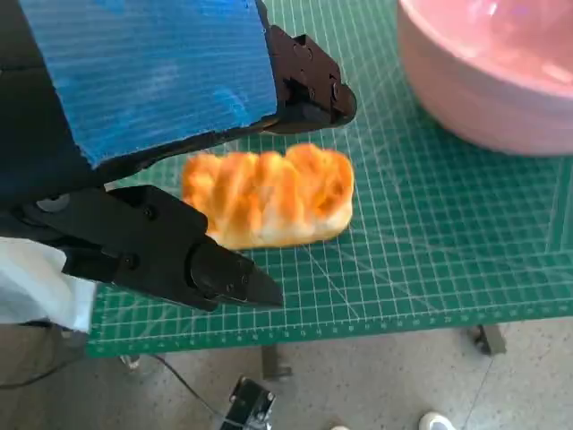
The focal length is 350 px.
Determine whether point (x=440, y=348) is located at a distance greater than 1 m from the camera.
1. No
2. Yes
1
What distance separates the bread seen at (x=269, y=196) from point (x=15, y=132)?
1. 0.153 m
2. 0.321 m
3. 0.035 m
4. 0.073 m
1
camera to the bread seen at (x=269, y=196) distance pls
1. 0.139 m
2. 0.288 m
3. 0.200 m
3
